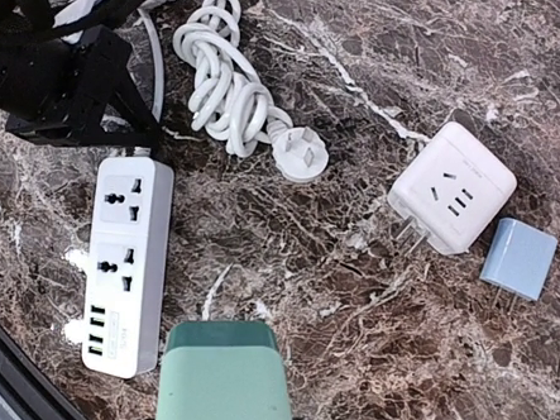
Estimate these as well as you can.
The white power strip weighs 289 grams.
How far is the white cube adapter at (451, 186) from me, looking through this camera?
~0.232 meters
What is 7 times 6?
7 times 6 is 42.
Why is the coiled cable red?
It isn't red; it's white.
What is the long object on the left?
It is a white power strip with sockets and USB ports.
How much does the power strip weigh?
The power strip weighs 289 grams.
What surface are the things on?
They are on a brown marble-patterned surface with pale veins.
